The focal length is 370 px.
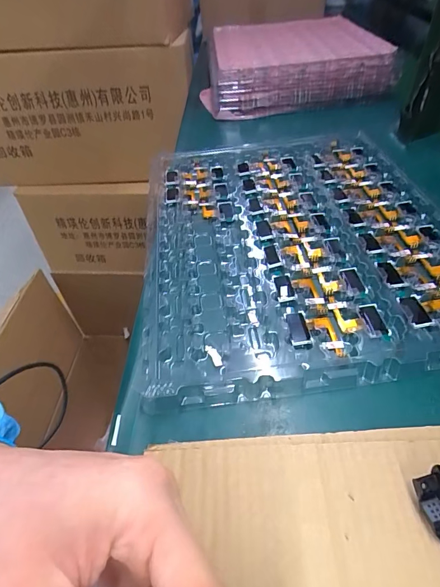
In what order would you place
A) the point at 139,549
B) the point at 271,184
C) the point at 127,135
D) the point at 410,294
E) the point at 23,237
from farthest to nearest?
the point at 23,237
the point at 127,135
the point at 271,184
the point at 410,294
the point at 139,549

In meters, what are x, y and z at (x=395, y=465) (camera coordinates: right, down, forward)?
(0.099, 0.097, 0.208)

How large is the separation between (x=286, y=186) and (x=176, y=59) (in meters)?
0.415

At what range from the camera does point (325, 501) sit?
0.655ft

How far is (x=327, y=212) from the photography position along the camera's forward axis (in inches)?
15.57

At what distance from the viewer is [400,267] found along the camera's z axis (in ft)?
1.089

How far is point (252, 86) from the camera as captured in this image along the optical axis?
0.597 meters

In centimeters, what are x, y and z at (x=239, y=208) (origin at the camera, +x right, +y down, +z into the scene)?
(2.1, -9.4, 40.7)

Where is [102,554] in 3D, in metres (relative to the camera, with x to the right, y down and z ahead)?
(-0.040, 0.088, 0.124)

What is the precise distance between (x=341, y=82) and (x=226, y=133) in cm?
21.0

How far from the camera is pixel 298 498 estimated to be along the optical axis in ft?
0.664

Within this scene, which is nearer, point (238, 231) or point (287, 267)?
point (287, 267)

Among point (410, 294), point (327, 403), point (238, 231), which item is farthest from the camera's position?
point (238, 231)

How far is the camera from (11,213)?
1362mm

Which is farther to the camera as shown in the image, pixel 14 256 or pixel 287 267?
pixel 14 256

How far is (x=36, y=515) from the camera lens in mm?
125

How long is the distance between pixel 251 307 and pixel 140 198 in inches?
24.19

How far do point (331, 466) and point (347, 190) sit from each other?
1.039 ft

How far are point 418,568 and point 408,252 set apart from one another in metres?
0.252

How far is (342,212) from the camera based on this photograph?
1.291 feet

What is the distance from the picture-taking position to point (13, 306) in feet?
1.983

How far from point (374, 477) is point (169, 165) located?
0.431 metres

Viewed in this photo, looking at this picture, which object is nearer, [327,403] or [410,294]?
[327,403]
